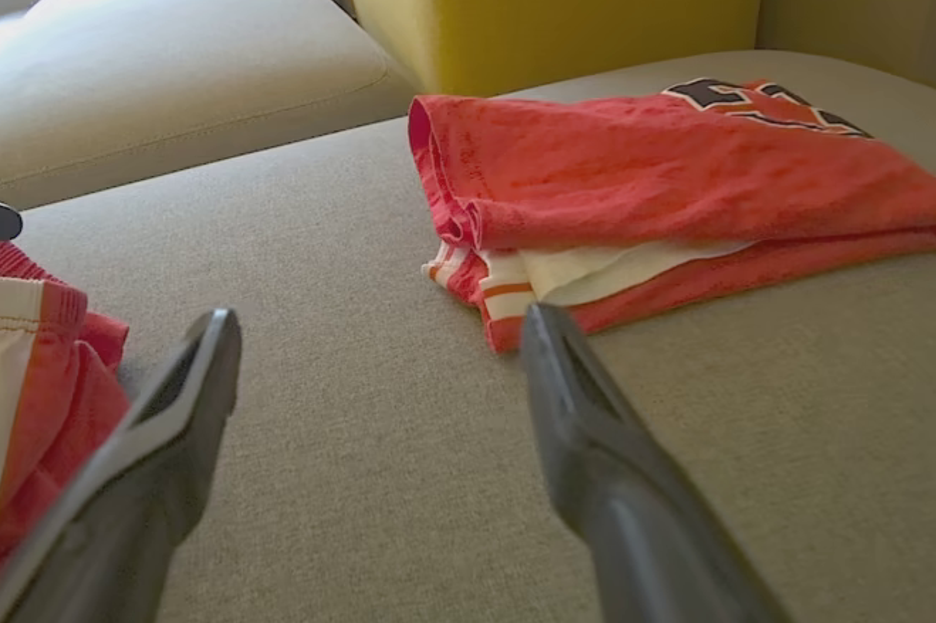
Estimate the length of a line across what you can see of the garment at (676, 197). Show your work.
True size ≈ 20.5 cm
Opposite edges: (435, 227), (921, 168)
Size in pixels = √((921 - 435)² + (227 - 168)²) = 490 px
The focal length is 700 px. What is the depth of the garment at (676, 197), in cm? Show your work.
Distance from the camera = focal length × true size / size in pixels = 700 × 20.5 / 490 = 29.3 cm
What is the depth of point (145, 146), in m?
0.685
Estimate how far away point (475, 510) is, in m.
0.220
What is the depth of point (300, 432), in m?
0.254
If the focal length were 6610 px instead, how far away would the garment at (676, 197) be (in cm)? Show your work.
Distance from the camera = focal length × true size / size in pixels = 6610 × 20.5 / 490 = 276.5 cm
